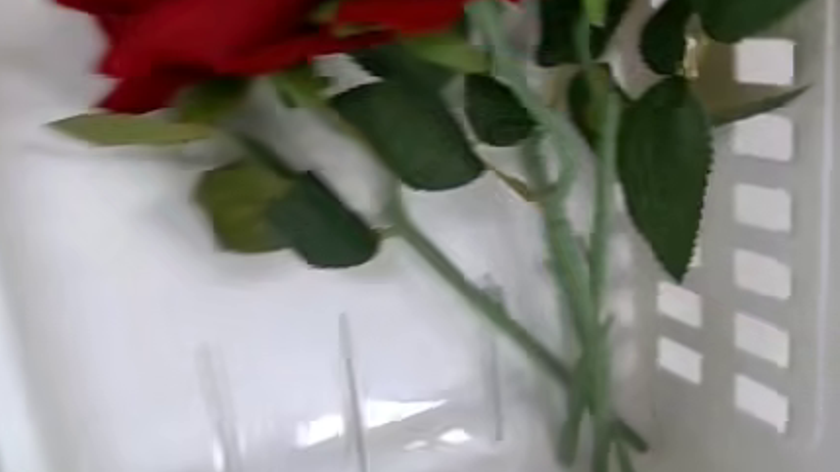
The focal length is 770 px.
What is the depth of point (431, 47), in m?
0.216
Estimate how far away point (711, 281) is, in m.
0.295
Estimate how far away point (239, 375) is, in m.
0.280
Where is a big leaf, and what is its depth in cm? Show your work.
Location: (664, 151)
Edges: (665, 81), (665, 267)
Size in pixels = 267 - 81 = 186 px
True size ≈ 5.5 cm
Depth = focal length * true size / size in pixels = 770 * 5.5 / 186 = 22.8 cm
